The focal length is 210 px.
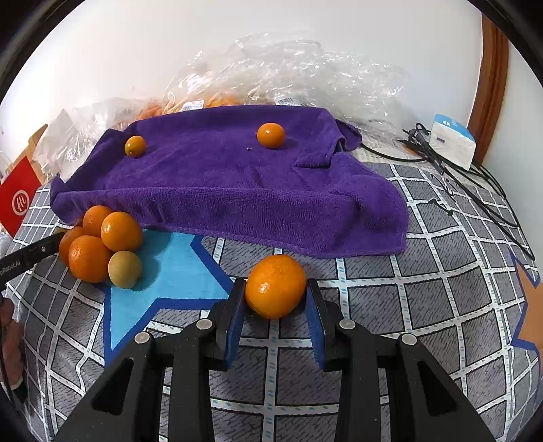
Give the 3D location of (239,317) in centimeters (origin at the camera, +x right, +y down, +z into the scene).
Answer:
(-1.6, 3.8, 8.7)

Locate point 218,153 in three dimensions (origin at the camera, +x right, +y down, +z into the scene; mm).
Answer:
(-67, -91, 226)

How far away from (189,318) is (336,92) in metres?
0.374

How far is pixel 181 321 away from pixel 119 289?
0.061 meters

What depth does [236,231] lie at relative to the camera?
0.144m

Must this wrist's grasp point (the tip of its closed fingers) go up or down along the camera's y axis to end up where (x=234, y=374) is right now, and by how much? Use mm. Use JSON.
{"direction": "down", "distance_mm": 38}

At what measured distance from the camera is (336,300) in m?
0.118

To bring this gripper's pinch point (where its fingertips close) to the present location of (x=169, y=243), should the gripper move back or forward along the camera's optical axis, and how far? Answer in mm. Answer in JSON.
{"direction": "forward", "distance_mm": 19}

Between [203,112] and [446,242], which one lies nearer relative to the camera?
[446,242]

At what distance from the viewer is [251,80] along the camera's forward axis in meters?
0.310

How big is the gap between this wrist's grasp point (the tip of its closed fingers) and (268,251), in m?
0.027

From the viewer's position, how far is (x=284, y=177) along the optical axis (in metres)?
0.190

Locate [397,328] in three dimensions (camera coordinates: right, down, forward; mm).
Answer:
(75, 59, 102)

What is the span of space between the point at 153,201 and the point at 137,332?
94mm

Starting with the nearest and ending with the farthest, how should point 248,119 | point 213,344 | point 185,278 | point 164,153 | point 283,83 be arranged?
point 213,344 < point 185,278 < point 164,153 < point 248,119 < point 283,83

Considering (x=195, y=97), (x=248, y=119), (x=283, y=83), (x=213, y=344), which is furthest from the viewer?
(x=195, y=97)

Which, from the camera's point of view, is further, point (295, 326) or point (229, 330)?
point (295, 326)

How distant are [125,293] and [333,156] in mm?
204

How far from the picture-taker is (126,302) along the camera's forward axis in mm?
115

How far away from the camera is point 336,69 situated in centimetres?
26.1

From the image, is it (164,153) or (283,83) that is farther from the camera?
(283,83)

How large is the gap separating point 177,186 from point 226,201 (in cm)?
9.0

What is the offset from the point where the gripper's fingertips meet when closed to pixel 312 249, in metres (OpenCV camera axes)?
(0.023, -0.025, 0.008)

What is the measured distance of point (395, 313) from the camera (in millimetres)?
109

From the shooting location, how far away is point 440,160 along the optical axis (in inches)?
9.66

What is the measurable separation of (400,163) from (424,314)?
0.198 meters

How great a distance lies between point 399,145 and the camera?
0.265 meters
